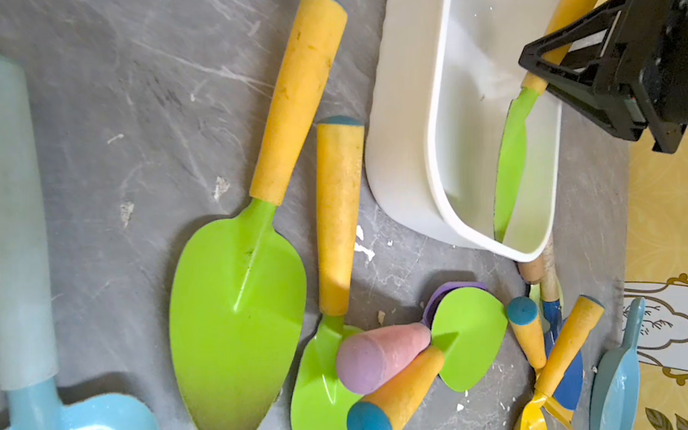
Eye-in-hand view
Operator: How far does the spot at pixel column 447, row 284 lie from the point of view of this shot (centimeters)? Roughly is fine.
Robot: 32 cm
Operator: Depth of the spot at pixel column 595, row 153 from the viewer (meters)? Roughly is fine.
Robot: 0.59 m
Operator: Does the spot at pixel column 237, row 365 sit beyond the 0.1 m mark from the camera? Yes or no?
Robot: Yes
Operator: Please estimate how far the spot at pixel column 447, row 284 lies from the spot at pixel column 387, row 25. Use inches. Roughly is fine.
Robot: 7 in
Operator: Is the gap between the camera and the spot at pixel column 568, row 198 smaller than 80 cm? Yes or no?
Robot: Yes
